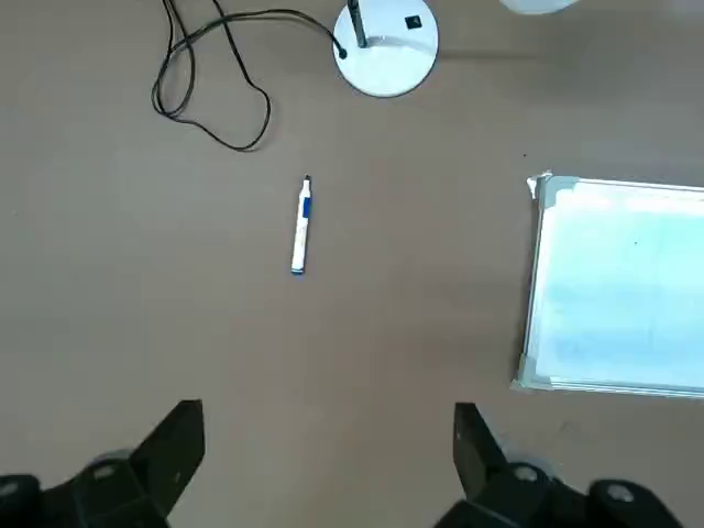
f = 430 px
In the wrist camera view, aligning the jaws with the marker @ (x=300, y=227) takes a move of 0.07 m to the left and 0.05 m up.
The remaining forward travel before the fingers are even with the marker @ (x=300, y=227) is 0.44 m.
